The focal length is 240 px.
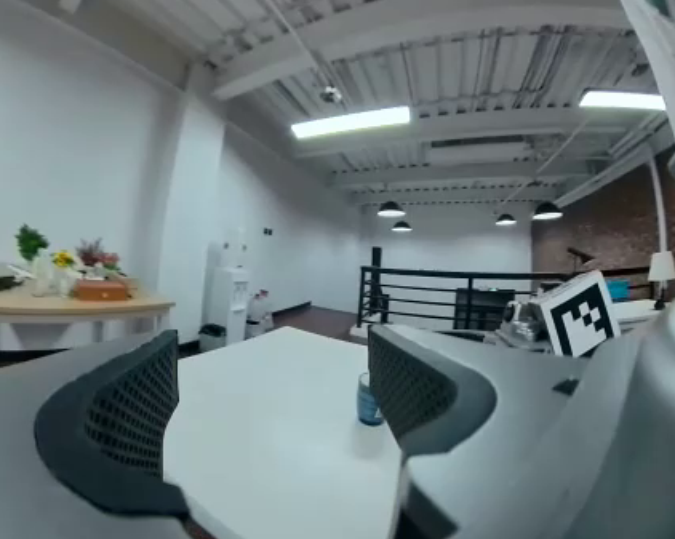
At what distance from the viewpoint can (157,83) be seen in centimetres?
142.6

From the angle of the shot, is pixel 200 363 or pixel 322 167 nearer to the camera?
pixel 200 363

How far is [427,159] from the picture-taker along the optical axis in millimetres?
3919

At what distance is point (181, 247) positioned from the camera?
194.9 centimetres

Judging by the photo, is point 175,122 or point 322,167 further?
point 322,167

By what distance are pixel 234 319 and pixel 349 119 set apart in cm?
245.7

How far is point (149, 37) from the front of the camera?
43.10 inches

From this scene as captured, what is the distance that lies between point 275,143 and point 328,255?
11.874 feet

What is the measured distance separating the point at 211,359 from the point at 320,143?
385.6 cm

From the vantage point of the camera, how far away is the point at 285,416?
49.8 cm

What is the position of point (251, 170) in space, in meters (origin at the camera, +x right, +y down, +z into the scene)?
(-1.215, -1.426, 3.130)

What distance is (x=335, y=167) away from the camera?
5.445m

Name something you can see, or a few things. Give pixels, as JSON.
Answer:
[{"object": "cup", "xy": [368, 400]}]

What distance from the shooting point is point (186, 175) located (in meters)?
1.841

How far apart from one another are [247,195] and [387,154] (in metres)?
3.032

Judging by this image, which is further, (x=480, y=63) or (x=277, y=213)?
(x=277, y=213)

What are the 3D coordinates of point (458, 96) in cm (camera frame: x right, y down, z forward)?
(164.8, -201.8, 250.3)

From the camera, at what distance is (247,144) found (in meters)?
2.924
